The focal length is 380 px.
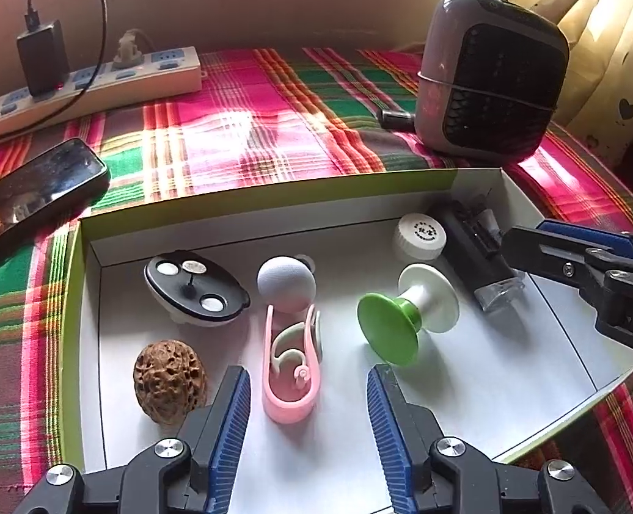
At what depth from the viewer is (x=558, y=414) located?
146 mm

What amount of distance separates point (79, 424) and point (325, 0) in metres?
0.532

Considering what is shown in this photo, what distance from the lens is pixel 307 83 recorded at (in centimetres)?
34.7

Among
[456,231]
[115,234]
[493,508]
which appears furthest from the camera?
[456,231]

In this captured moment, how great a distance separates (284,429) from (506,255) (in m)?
0.118

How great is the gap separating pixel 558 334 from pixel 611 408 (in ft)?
0.187

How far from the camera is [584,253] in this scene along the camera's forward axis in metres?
0.114

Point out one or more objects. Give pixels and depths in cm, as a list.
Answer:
- white box (583, 354): 16.7 cm

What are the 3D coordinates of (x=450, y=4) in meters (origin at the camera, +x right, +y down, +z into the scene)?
(0.091, -0.173, 0.202)

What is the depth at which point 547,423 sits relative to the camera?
0.466 feet

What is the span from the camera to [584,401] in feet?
0.494

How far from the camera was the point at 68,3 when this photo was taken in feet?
1.006

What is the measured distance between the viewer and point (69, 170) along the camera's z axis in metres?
0.208

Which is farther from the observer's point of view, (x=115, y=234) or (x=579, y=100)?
(x=579, y=100)

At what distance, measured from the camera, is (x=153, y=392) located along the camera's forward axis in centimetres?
11.1

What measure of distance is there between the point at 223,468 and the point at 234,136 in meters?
0.237

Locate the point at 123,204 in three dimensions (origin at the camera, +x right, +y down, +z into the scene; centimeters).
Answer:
(-11.5, -3.3, 20.3)

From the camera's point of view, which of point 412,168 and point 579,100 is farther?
point 579,100
